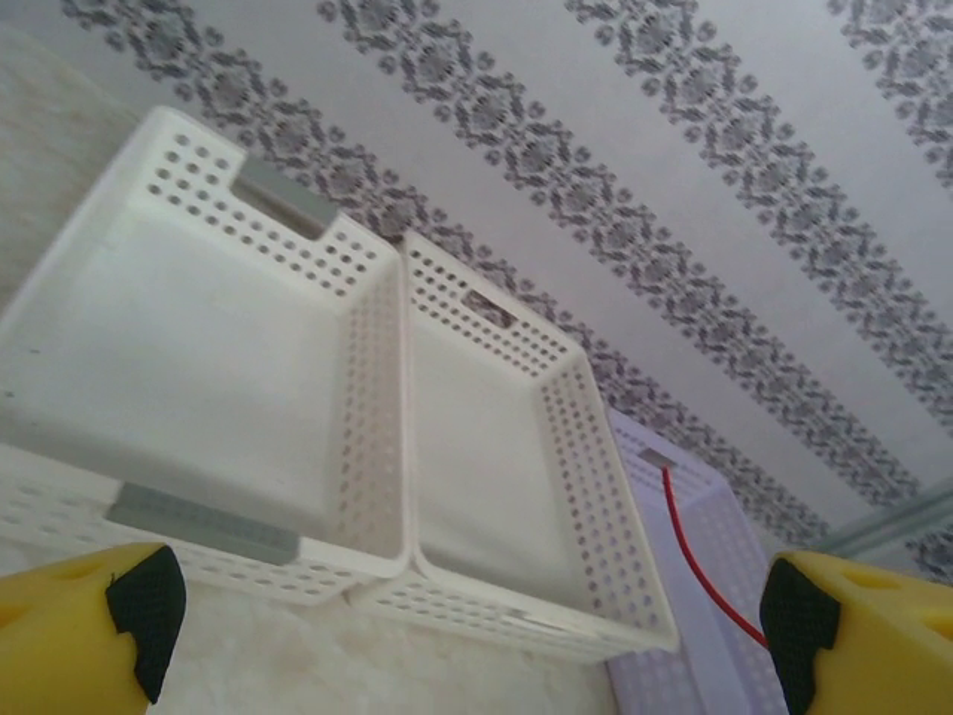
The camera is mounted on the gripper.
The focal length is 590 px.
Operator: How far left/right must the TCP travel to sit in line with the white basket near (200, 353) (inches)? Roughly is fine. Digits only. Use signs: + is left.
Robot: 7
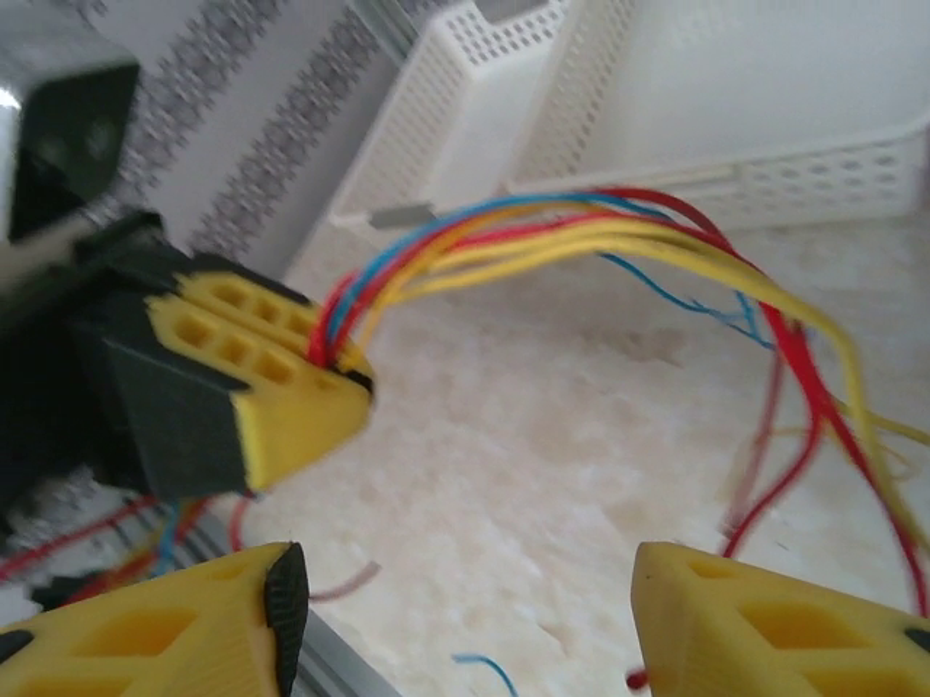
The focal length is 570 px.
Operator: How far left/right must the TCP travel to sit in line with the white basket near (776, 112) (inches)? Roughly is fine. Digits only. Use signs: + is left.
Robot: -9
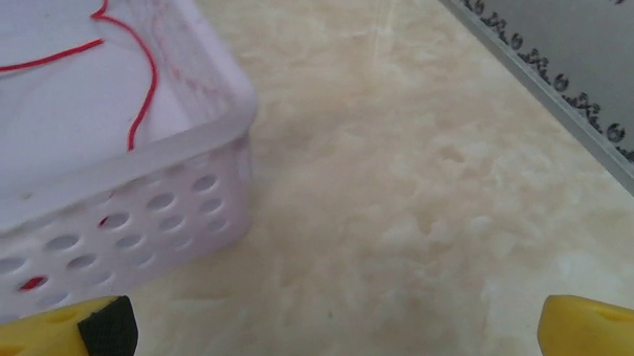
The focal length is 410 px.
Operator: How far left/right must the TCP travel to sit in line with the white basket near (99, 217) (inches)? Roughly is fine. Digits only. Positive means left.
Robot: 3
